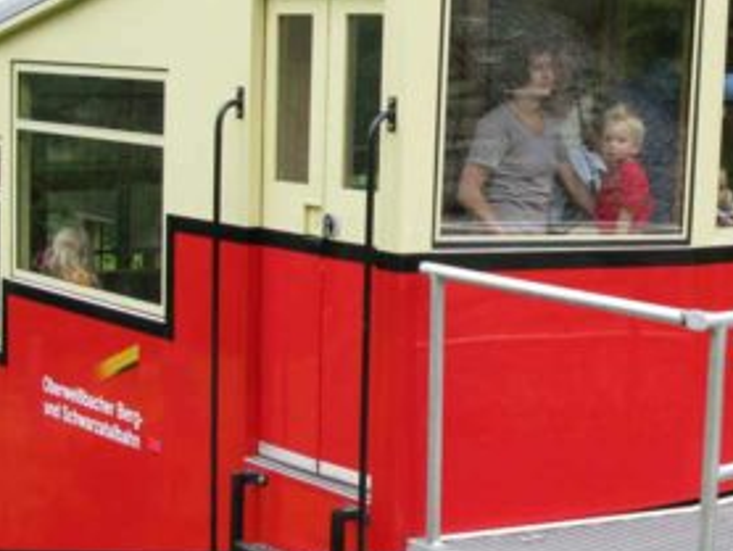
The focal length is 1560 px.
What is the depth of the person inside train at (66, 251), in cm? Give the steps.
Endpoints: (74, 223), (74, 285)
Physical size ≈ 24.7 cm
Apparent size = 285 - 223 = 62 px
Distance from the camera = focal length * physical size / apparent size = 1560 * 24.7 / 62 = 621.5 cm
